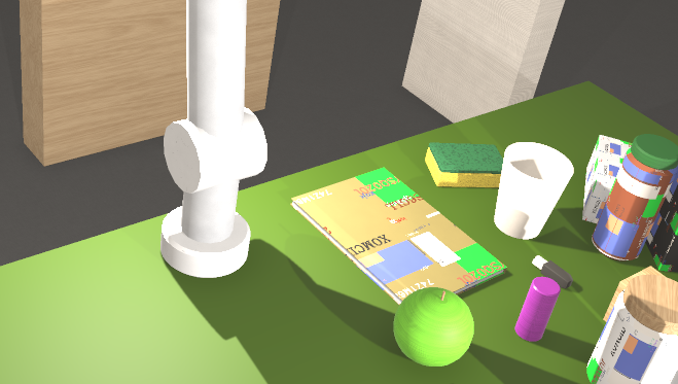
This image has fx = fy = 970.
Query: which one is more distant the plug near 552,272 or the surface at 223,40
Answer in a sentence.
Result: The plug near 552,272, it's more distant.
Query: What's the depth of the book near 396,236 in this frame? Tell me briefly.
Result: Maybe 113.6 centimetres.
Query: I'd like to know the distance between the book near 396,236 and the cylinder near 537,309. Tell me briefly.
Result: Roughly 19.9 centimetres in a straight line.
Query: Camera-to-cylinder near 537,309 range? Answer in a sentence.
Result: It's about 101.4 centimetres away.
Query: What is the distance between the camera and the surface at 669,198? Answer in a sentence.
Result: The camera is 117.8 centimetres from the surface at 669,198.
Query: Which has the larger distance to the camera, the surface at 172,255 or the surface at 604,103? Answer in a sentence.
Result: The surface at 604,103, it's more distant.
